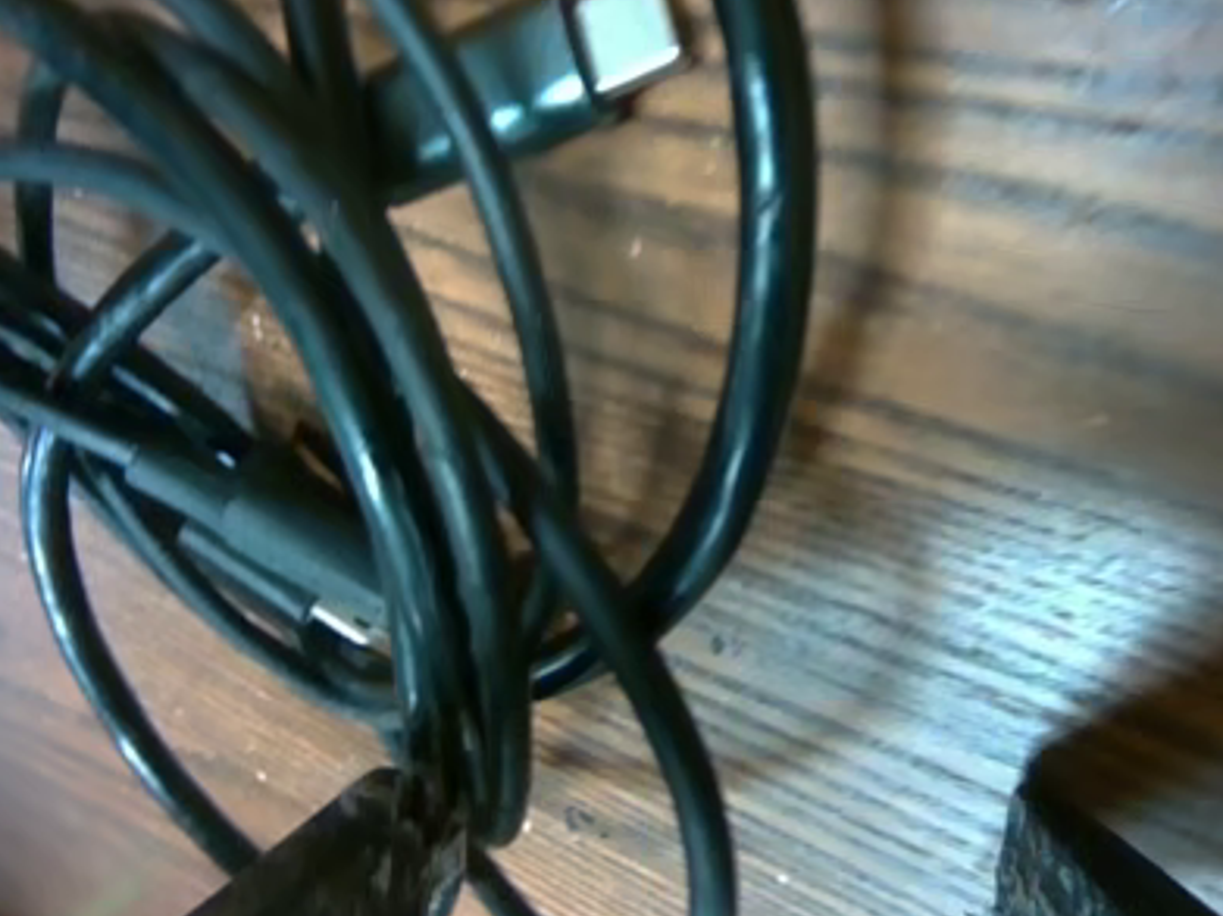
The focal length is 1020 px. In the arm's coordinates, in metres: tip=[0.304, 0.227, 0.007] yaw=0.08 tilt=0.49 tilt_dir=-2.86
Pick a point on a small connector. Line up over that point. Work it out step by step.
Small connector: pixel (633, 45)
Spot straight below the gripper: (802, 720)
Offset right in the image ≈ -0.017 m
Offset up in the image ≈ 0.066 m
Image right, in the arm's axes = (cos(yaw), sin(yaw)) = (cos(0.08), sin(0.08)) = (0.997, 0.080)
Image up, in the arm's axes = (-sin(yaw), cos(yaw)) = (-0.080, 0.997)
Move = offset right * image right + offset up * image up = -0.017 * (0.997, 0.080) + 0.066 * (-0.080, 0.997) = (-0.022, 0.064) m
Goal = tip + move = (0.304, 0.227) + (-0.022, 0.064) = (0.282, 0.291) m
Length of the move = sqrt((-0.022)^2 + 0.064^2) = 0.068 m
Lined up to begin with (within 0.02 m)? 0.068 >= 0.02, so no
